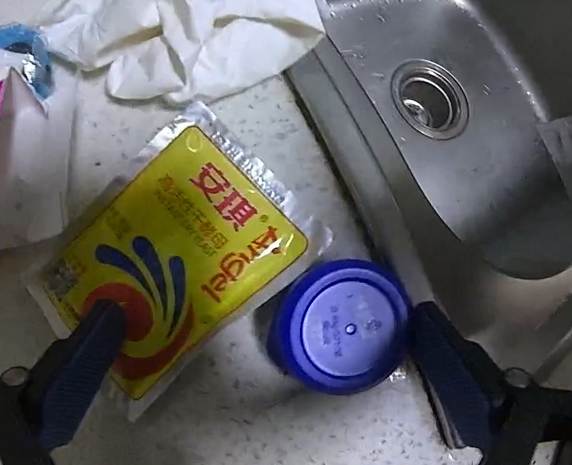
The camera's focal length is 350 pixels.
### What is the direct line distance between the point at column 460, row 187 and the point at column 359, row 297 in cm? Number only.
29.0

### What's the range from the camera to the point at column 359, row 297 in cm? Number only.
9.9

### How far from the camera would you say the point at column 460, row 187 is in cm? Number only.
33.2

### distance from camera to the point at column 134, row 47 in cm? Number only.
9.9

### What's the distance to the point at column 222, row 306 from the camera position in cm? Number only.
10.5

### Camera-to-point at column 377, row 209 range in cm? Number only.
11.5

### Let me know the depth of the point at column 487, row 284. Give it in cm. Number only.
12.2

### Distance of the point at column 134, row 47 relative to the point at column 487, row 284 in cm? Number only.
15.8

